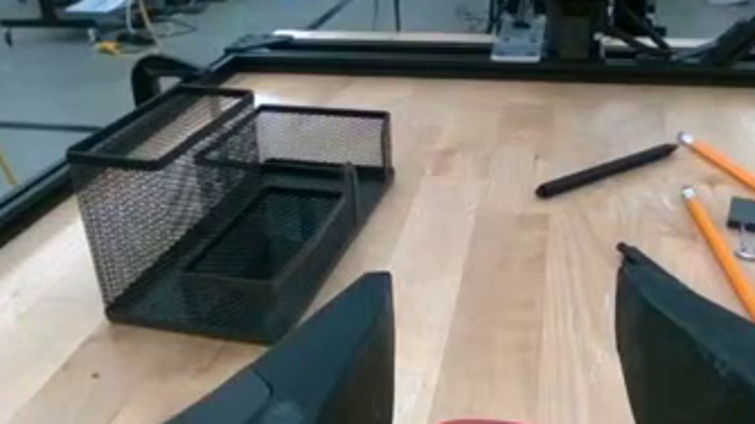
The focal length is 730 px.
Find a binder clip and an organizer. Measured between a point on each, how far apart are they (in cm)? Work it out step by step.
Binder clip: at (753, 215), depth ≈ 45.5 cm
Organizer: at (233, 188), depth ≈ 42.0 cm
Difference across the image ≈ 31.6 cm
Depth difference = 45.5 − 42.0 = 3.5 cm
Straight-line distance = √(difference across the image² + depth difference²) = √(31.6² + 3.5²) = 31.8 cm
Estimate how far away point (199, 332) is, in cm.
37.1
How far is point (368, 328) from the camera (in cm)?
8.5
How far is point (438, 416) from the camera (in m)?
0.320
